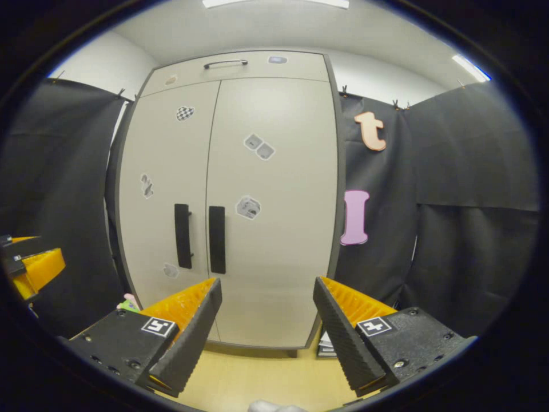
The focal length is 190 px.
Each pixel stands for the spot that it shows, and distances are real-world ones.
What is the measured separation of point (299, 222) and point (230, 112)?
0.954 ft

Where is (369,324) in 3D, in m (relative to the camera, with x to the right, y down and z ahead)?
(0.051, 0.069, 0.067)

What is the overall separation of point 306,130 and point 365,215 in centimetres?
66.6

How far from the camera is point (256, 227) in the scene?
1.123ft

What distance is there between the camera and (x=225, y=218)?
1.068 ft

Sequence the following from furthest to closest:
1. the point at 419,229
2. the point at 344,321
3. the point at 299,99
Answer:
1. the point at 419,229
2. the point at 299,99
3. the point at 344,321

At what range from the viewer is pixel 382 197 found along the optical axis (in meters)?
0.821

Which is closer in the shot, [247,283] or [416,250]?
[247,283]

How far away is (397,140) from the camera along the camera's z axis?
2.648 ft

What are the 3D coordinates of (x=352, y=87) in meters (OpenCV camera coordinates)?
(0.491, -0.823, 0.827)

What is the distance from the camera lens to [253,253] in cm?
34.6

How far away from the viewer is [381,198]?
0.821m

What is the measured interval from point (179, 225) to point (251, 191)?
0.547ft

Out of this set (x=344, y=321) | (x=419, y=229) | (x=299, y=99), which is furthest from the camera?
(x=419, y=229)

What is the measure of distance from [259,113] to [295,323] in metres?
0.543

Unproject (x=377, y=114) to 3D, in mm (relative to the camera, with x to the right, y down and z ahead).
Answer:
(601, -596, 811)

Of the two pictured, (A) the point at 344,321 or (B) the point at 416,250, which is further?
(B) the point at 416,250

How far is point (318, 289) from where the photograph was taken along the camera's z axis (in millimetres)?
133

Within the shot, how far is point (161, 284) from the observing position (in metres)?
0.362

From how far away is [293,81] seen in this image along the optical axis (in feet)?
1.049

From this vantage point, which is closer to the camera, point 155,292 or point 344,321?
point 344,321

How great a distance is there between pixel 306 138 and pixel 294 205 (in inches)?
5.79

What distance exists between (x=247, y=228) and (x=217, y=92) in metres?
0.350
